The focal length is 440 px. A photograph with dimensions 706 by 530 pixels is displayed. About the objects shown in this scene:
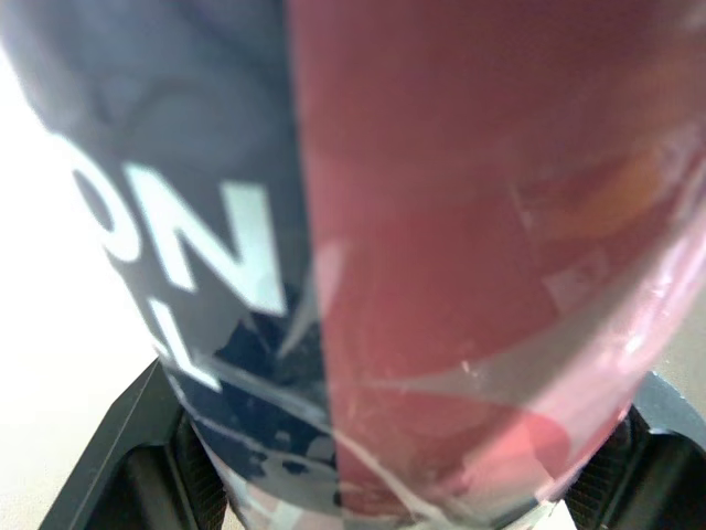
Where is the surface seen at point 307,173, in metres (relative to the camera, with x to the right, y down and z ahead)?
(-0.004, -0.008, 0.040)

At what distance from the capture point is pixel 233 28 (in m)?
0.04

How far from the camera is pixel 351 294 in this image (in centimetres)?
4.5

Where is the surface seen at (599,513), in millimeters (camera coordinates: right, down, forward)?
(39, 39, 67)

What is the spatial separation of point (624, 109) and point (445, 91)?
0.02 metres

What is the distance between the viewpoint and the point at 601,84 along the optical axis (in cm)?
4.1

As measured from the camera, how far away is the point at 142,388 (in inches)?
2.72

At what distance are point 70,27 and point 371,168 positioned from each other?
0.097ft

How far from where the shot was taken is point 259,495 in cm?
6.3

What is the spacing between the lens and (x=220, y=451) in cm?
6.2

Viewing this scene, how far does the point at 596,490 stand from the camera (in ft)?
0.22

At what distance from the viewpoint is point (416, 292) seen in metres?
0.04

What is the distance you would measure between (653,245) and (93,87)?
0.06m

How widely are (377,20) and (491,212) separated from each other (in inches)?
0.79

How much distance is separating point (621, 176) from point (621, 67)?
1.1cm

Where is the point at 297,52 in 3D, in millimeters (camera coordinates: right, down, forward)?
(-5, -17, 35)

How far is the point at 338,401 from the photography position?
2.06 inches
